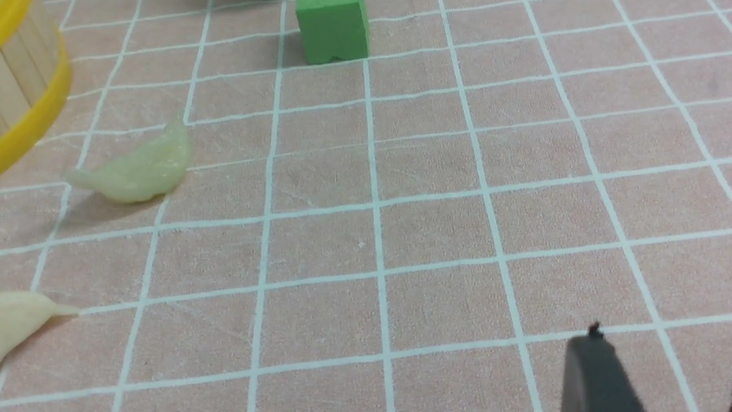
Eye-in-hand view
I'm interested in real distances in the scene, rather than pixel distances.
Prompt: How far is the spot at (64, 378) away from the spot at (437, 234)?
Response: The distance is about 154 mm.

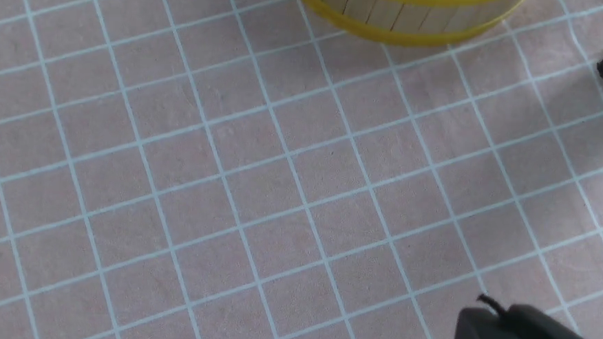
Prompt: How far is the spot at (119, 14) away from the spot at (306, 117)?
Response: The distance is about 158 mm.

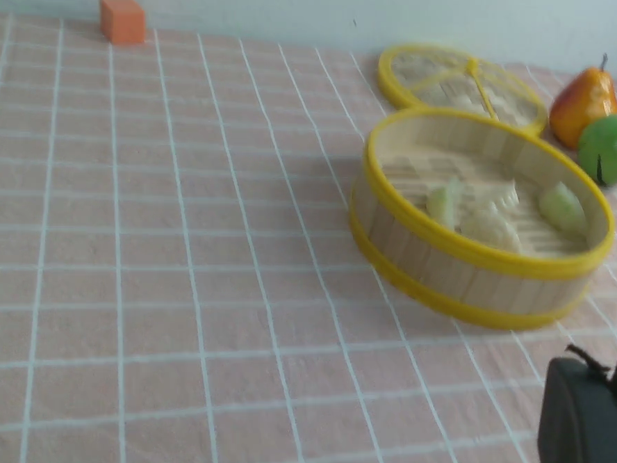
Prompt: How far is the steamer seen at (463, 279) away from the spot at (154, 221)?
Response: The distance is about 246 mm.

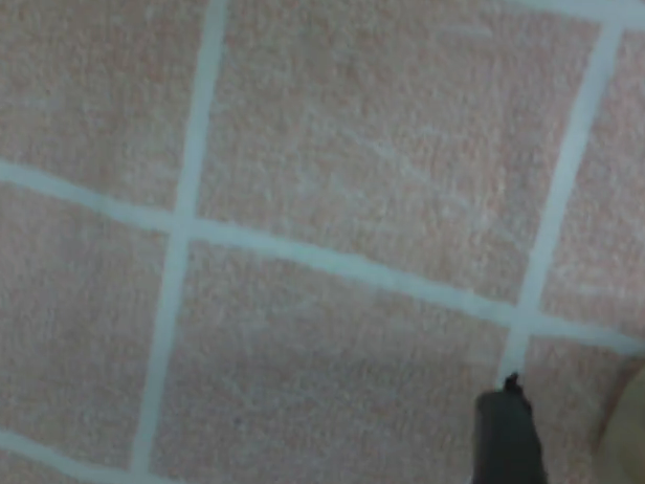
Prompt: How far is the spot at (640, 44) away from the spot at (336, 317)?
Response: The distance is about 54 mm.

